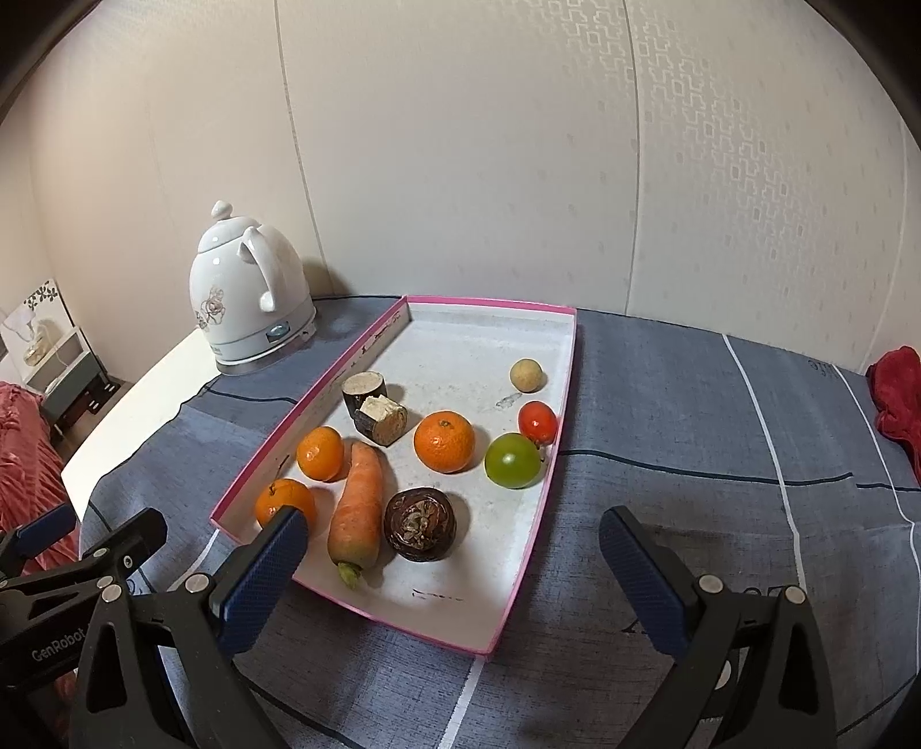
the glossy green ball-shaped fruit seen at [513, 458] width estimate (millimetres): 33
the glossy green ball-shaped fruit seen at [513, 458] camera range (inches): 7.8
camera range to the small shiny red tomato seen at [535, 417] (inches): 9.0
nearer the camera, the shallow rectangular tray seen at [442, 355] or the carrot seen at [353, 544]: carrot
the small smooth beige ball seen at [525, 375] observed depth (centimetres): 26.7
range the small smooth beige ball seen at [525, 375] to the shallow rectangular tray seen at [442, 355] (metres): 0.095
